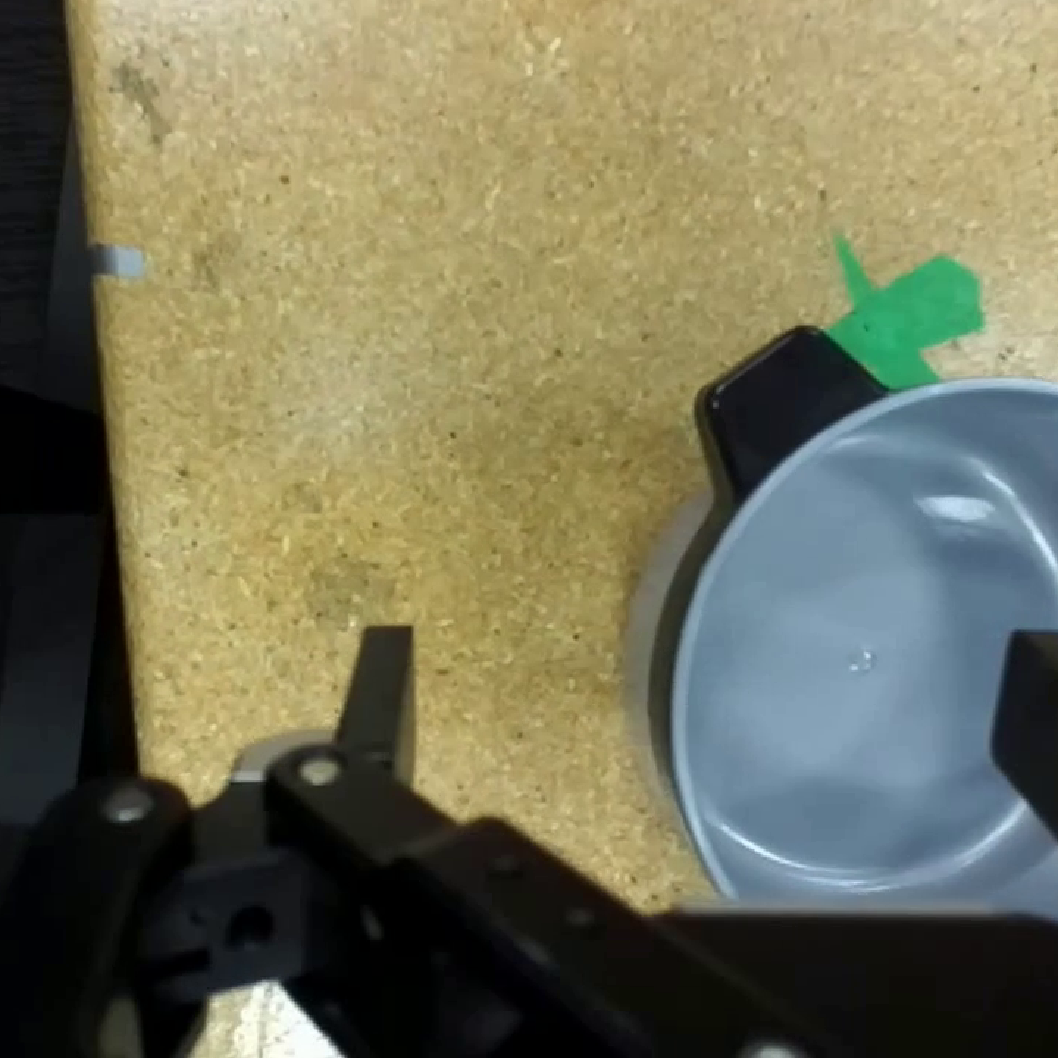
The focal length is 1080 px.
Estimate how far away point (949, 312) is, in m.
0.27
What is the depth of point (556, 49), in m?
0.26
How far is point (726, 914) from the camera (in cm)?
9.7
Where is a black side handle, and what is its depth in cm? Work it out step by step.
Location: (797, 387)
Edge pixels: (705, 458), (846, 352)
Apparent size = √((846 - 705)² + (458 - 352)²) = 176 px
True size ≈ 4.0 cm
Distance from the camera = focal length × true size / apparent size = 1080 × 4.0 / 176 = 24.5 cm
